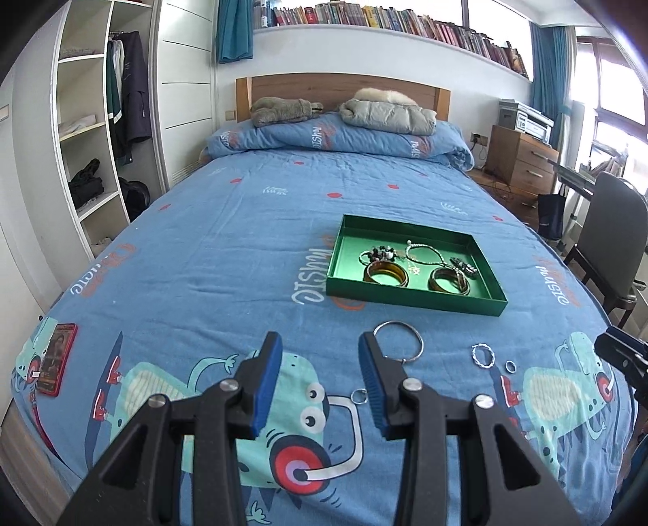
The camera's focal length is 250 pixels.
Input: Compute the depth of the spot at (326, 214) in camera coordinates. Report lengths in m. Number only.
Output: 0.594
Input: Quick one: depth of the green tray located at (413, 297) (m)? Number only.
Output: 0.345
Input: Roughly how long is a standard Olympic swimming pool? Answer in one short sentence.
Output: An Olympic swimming pool is 50 metres long.
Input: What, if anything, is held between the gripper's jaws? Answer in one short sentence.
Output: The gripper isn't holding anything.
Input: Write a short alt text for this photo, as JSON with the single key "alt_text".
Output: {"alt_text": "A bedroom seen from a robot's gripper, with a box of jewellery on a bed with blue cartoon-print bedding."}
Input: I'd like the distance from the camera to the spot at (431, 141). Report lengths in m. Number only.
Output: 1.169
Input: whats closer to the camera the spot at (408, 96) or the spot at (261, 302)
Output: spot at (261, 302)
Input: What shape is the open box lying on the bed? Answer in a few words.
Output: Shallow and rectangular
